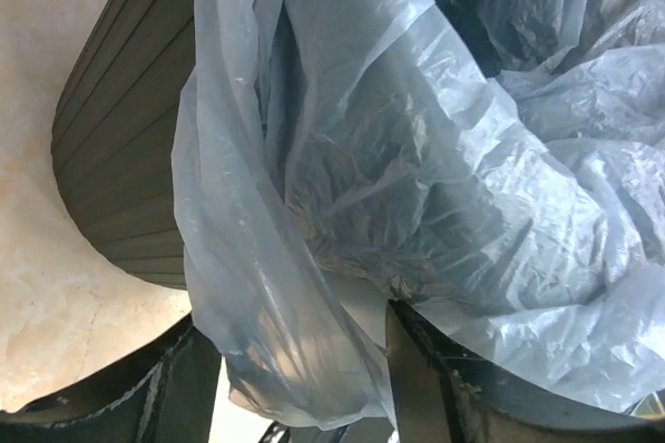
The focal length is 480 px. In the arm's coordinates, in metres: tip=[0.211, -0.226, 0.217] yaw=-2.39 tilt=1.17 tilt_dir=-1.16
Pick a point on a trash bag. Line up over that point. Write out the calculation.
Trash bag: pixel (519, 199)
Going straight down, the gripper lands at: (102, 320)
Error right in the image: about 0.015 m
Error up in the image: about 0.023 m
Image right, in the arm's axes = (cos(yaw), sin(yaw)) = (cos(-2.39), sin(-2.39)) = (-0.731, -0.683)
Image up, in the arm's axes = (-sin(yaw), cos(yaw)) = (0.683, -0.731)
Move = error right * image right + error up * image up = 0.015 * (-0.731, -0.683) + 0.023 * (0.683, -0.731) = (0.005, -0.027) m
New position = tip + move = (0.211, -0.226) + (0.005, -0.027) = (0.216, -0.253) m
Length of the move = sqrt(0.005^2 + (-0.027)^2) = 0.027 m
Lined up before the move (within 0.02 m)? 0.027 >= 0.02, so no
